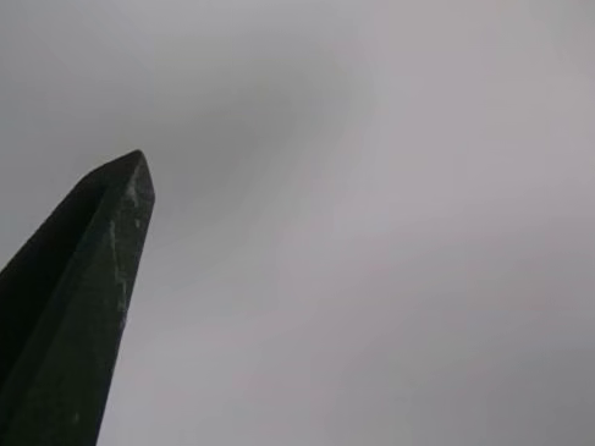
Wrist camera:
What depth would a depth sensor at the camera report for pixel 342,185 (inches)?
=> 11.0 in
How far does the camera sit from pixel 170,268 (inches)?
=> 11.4 in
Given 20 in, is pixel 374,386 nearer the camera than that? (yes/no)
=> yes
